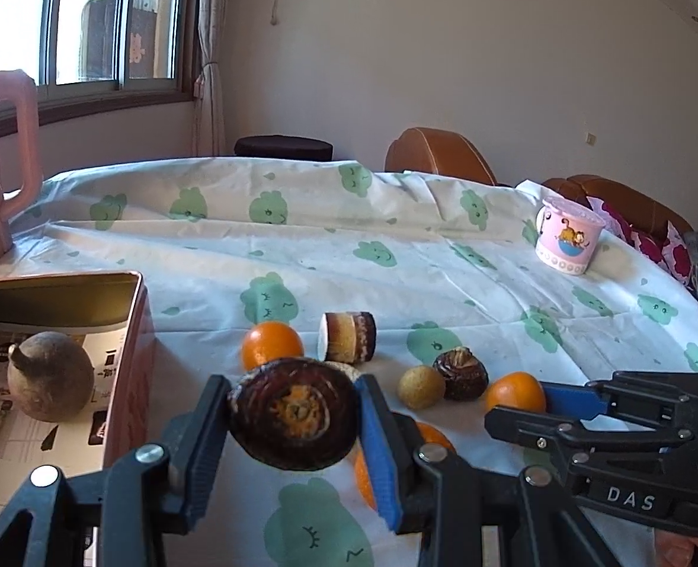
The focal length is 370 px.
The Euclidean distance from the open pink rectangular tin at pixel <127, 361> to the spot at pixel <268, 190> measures 30.7cm.
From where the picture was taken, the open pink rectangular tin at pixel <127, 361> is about 13.4cm away.
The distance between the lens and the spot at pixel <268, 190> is 40.6cm.
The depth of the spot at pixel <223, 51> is 199.5cm.
